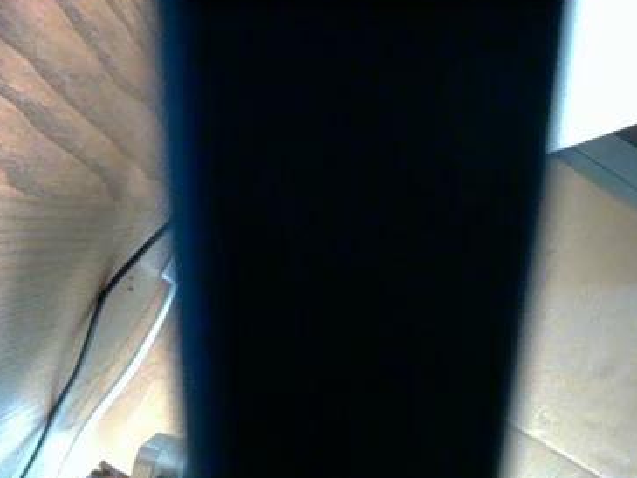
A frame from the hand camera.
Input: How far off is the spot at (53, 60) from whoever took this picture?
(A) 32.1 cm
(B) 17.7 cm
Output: B
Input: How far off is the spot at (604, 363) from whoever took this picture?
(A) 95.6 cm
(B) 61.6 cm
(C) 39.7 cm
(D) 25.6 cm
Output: A
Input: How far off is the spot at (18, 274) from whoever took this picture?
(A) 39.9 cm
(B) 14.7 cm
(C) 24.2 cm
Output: C
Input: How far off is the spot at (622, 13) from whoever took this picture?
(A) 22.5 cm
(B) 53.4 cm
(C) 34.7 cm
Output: B
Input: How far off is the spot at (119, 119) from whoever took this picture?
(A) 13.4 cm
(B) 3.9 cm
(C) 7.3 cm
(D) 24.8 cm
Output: D
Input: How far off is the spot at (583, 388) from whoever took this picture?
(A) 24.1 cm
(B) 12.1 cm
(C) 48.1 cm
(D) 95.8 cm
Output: D
